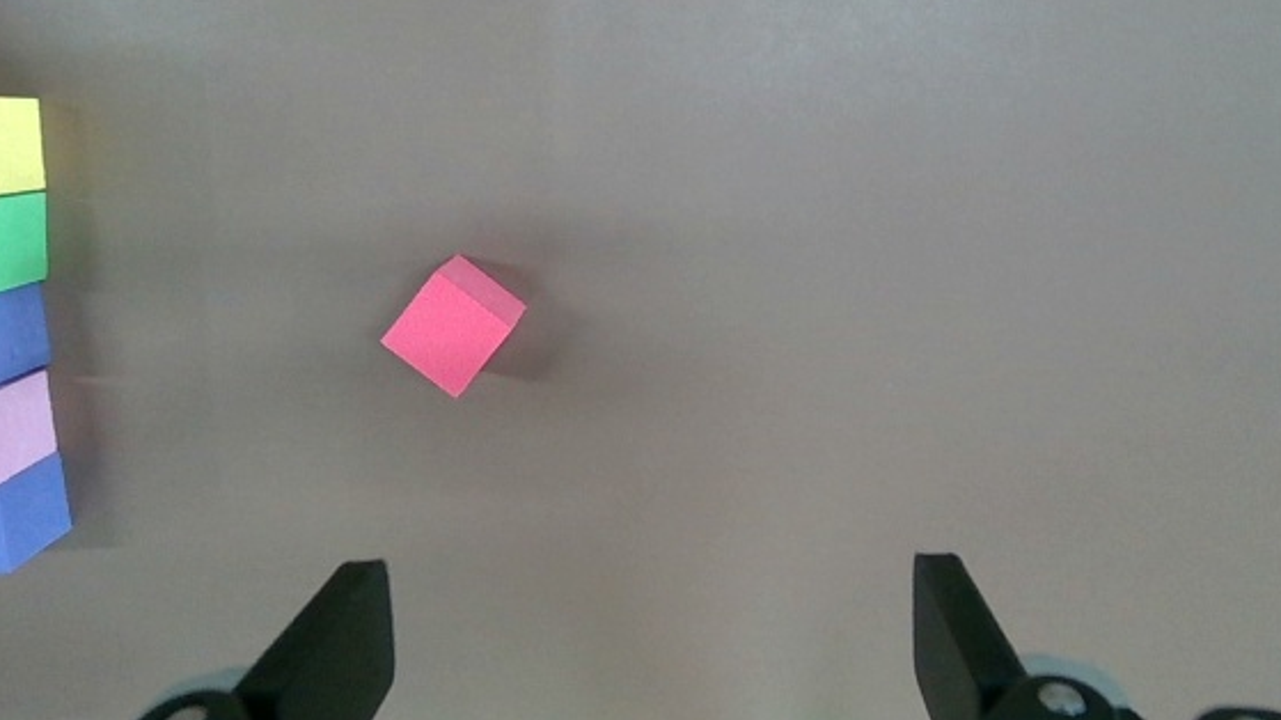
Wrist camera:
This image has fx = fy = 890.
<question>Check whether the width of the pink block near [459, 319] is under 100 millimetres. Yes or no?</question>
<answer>Yes</answer>
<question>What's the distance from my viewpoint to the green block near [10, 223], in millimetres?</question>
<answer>566 millimetres</answer>
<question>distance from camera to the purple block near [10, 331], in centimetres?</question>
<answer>57.7 centimetres</answer>
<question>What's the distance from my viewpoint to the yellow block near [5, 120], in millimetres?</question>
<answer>555 millimetres</answer>
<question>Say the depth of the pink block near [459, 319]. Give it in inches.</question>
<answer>21.9 inches</answer>
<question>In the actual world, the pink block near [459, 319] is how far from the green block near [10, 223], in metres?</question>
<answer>0.300 metres</answer>
